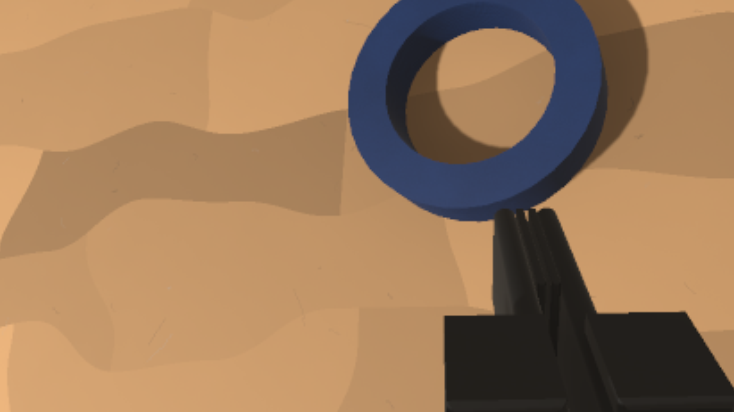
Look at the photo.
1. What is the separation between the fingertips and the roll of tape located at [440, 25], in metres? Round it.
around 0.19 metres
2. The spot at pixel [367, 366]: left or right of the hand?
left
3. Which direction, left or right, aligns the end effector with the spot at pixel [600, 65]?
right
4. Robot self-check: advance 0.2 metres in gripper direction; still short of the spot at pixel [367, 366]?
no
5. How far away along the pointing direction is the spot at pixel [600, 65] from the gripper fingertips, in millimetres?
around 137 millimetres
